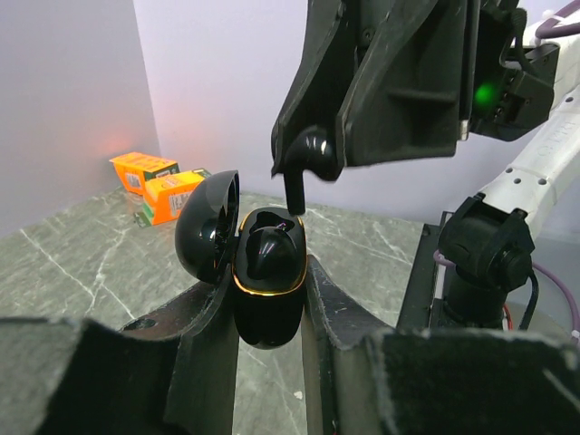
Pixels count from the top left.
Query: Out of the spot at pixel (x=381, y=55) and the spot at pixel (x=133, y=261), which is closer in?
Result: the spot at pixel (x=381, y=55)
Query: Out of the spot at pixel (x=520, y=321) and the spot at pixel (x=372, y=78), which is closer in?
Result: the spot at pixel (x=372, y=78)
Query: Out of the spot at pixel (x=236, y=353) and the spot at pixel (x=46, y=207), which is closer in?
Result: the spot at pixel (x=236, y=353)
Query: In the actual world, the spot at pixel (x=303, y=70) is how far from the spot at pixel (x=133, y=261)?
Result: 532 mm
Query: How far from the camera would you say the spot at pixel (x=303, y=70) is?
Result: 129 mm
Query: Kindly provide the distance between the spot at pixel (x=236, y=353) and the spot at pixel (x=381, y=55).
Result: 108 mm
